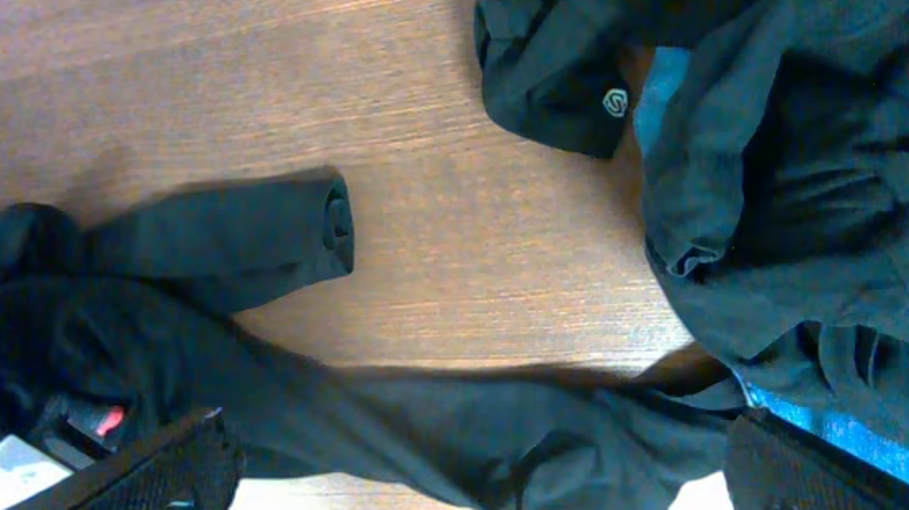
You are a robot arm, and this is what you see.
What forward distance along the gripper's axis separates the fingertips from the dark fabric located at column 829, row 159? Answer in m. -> Around 0.135 m forward.
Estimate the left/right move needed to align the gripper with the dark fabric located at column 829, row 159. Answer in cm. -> Looks like 13.9 cm right.
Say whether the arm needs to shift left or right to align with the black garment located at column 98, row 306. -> Going by the photo, left.
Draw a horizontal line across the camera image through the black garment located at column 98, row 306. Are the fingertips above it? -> No.
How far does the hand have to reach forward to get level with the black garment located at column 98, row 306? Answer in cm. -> Still 23.1 cm.
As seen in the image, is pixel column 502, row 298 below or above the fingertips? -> In the image, pixel column 502, row 298 is above the fingertips.
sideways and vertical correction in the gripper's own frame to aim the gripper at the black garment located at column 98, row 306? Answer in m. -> Move the gripper 0.260 m left and 0.116 m down.
